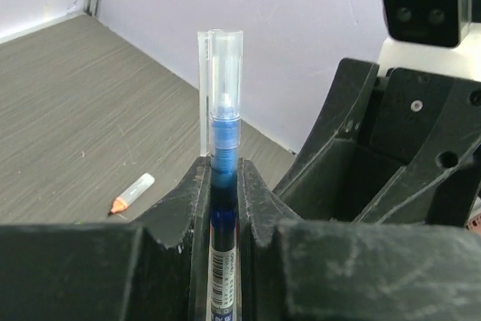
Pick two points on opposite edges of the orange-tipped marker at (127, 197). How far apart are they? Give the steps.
Physical size ≈ 9.8 cm
Opposite edges: (108, 215), (150, 176)
Apparent size = √((150 − 108)² + (215 − 176)²) = 57 px
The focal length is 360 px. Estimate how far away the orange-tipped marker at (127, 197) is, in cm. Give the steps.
Distance from the camera = focal length × physical size ÷ apparent size = 360 × 9.8 ÷ 57 = 61.9 cm
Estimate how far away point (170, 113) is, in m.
0.77
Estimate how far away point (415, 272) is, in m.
0.03
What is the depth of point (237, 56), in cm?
11.5
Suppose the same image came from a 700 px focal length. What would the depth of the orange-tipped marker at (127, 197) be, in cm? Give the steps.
Distance from the camera = focal length × physical size ÷ apparent size = 700 × 9.8 ÷ 57 = 120.4 cm
